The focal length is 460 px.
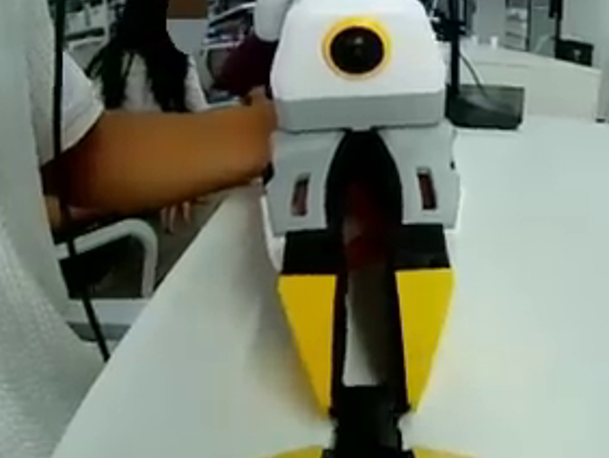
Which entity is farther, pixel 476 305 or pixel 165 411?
pixel 476 305

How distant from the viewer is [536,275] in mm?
216

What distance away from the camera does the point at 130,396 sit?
0.527ft

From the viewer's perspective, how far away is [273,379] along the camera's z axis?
0.166 meters

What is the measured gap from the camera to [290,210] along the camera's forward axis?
0.606 ft

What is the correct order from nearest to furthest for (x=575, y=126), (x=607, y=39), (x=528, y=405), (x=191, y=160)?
(x=528, y=405)
(x=191, y=160)
(x=575, y=126)
(x=607, y=39)

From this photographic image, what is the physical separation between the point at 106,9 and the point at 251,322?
19.729ft

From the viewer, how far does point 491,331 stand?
18.0 cm

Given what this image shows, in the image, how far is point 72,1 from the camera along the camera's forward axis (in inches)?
188.66

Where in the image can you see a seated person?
(147, 44)

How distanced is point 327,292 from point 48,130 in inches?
10.86

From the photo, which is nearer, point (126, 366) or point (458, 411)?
point (458, 411)

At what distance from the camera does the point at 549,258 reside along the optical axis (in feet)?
0.762

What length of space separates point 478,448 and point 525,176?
11.65 inches

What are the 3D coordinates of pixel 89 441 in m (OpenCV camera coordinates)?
(-0.080, 0.074, 0.139)

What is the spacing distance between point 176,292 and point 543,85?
214.0 centimetres

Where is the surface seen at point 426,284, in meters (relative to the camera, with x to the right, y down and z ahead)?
(0.044, 0.020, 0.159)

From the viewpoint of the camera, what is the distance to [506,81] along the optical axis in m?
1.904
